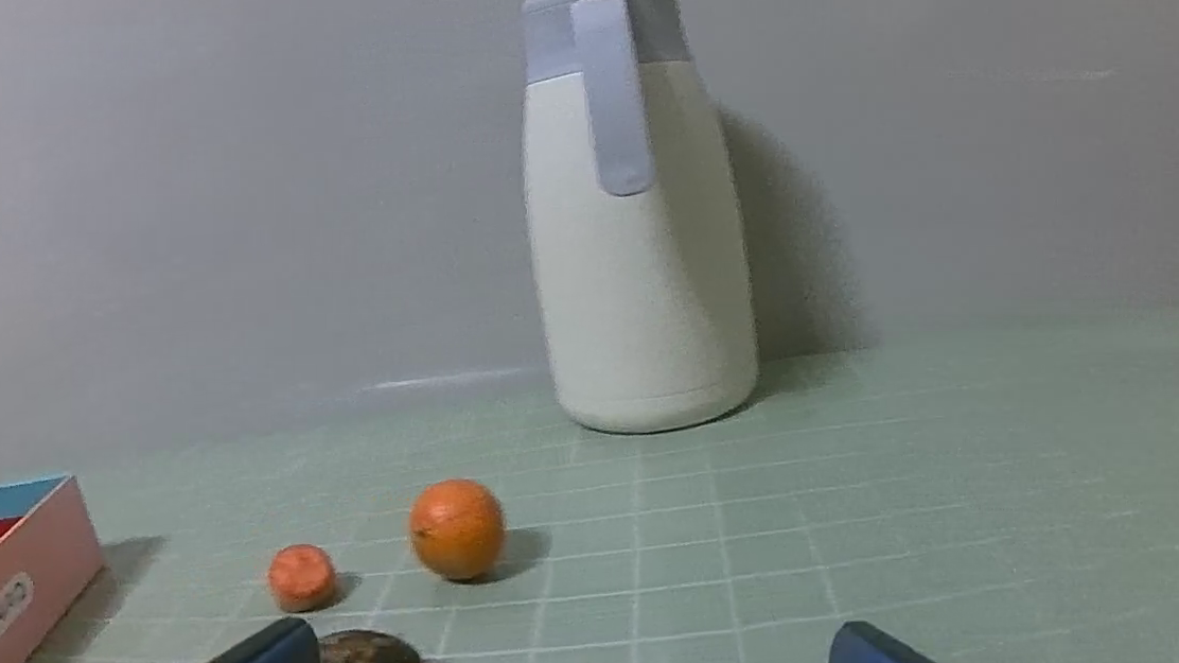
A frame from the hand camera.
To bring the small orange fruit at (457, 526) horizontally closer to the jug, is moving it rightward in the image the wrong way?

no

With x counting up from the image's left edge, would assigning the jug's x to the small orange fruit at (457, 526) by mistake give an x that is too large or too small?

too large

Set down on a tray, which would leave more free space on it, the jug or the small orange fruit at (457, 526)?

the small orange fruit

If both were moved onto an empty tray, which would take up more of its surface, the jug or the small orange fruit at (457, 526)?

the jug

